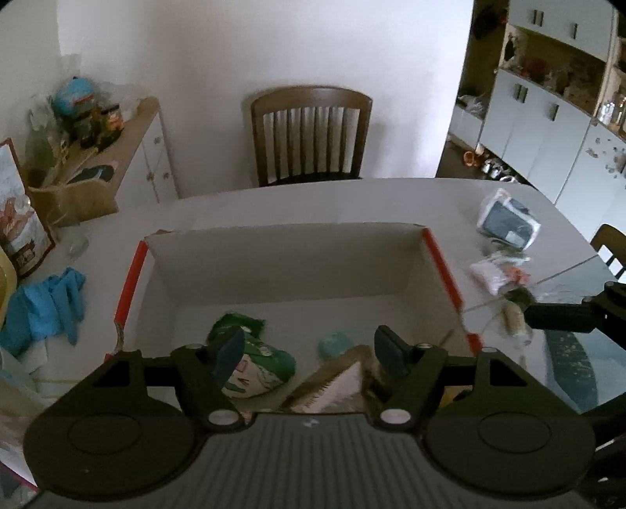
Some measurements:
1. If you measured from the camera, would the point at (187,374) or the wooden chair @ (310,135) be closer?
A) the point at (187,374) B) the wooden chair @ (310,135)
A)
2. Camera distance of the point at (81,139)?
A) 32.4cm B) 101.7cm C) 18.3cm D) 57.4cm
D)
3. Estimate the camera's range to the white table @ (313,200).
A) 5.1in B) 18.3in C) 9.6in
B)
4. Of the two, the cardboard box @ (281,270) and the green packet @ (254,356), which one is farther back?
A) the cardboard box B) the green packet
A)
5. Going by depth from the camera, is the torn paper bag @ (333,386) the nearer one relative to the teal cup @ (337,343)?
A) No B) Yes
B)
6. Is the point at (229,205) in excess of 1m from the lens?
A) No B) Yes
A)
